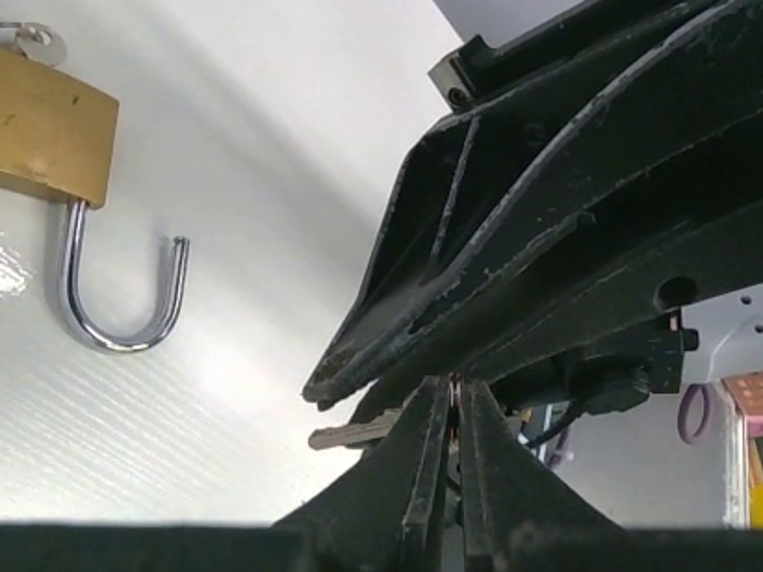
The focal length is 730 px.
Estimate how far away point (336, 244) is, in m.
0.433
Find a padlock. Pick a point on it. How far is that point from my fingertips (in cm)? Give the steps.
Where the fingertips would meet: pixel (449, 389), depth ~ 14.9 cm
Padlock: pixel (25, 127), depth ~ 28.0 cm
Forward = object depth - fingertip depth = 28.0 - 14.9 = 13.1 cm
Right of the fingertips ~ -17.0 cm
Down from the fingertips ~ -8.6 cm
Total distance = sqrt(forward**2 + right**2 + down**2) = sqrt(13.1**2 + (-17.0)**2 + (-8.6)**2) = 23.1 cm
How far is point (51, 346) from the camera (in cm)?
28.6
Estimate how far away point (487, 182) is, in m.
0.179
